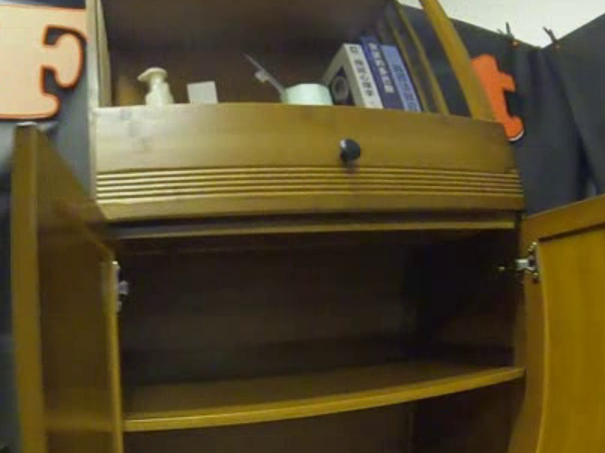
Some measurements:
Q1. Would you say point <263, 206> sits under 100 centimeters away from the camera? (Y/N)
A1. Y.

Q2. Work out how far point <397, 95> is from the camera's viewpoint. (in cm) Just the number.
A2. 82.9

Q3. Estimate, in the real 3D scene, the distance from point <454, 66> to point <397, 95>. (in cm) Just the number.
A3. 14.5

